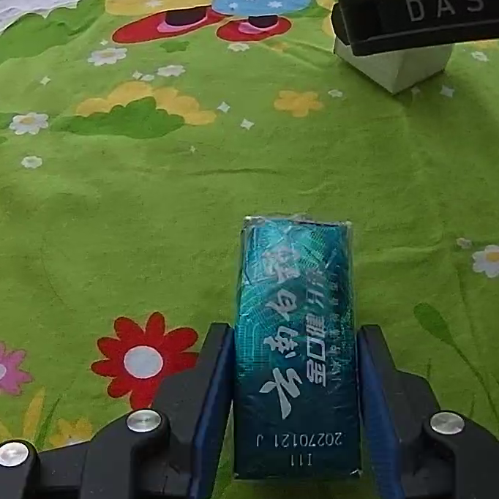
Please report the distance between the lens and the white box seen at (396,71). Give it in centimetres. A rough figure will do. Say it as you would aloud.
nineteen centimetres
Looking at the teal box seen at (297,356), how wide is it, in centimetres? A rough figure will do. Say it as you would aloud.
three centimetres
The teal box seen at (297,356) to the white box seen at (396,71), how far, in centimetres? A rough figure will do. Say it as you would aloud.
thirteen centimetres
